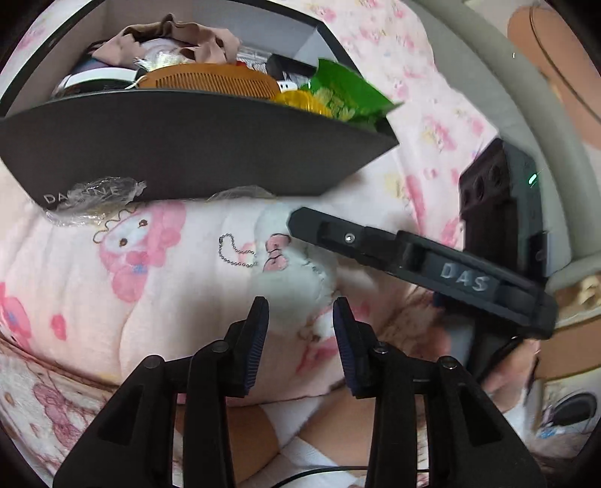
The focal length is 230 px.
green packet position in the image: [349, 94]
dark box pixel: [188, 150]
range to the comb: 140 mm.
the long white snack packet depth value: Long white snack packet not visible.
